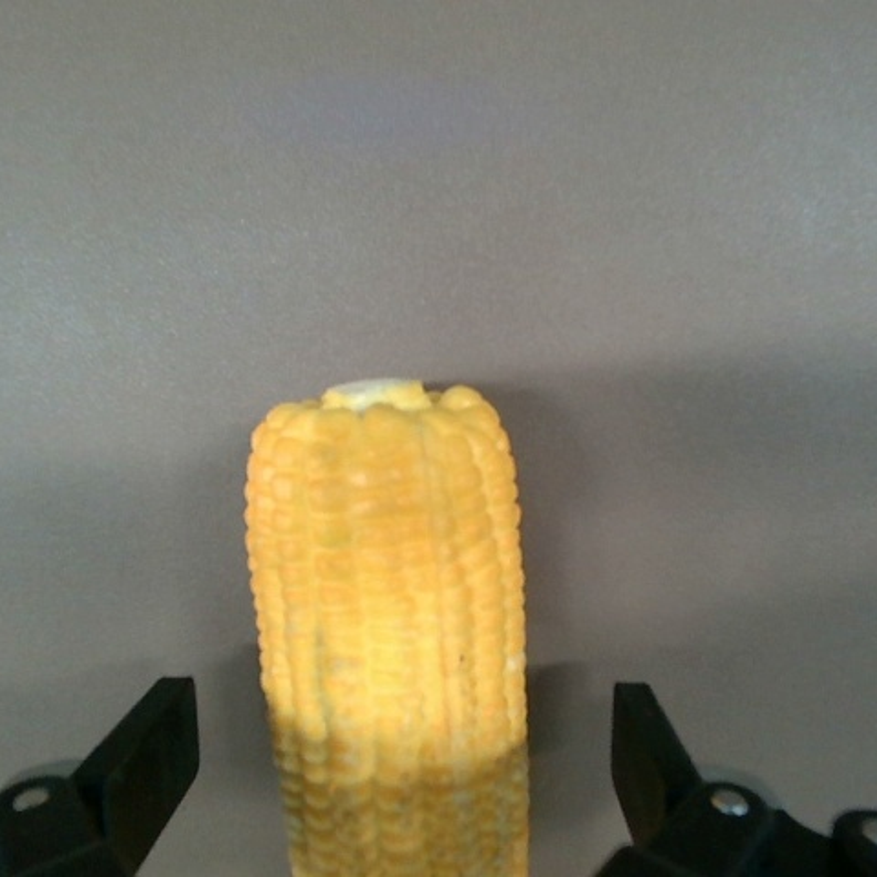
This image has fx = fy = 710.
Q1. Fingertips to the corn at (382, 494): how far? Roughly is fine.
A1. roughly 7 cm

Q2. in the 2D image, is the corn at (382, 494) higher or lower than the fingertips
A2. higher

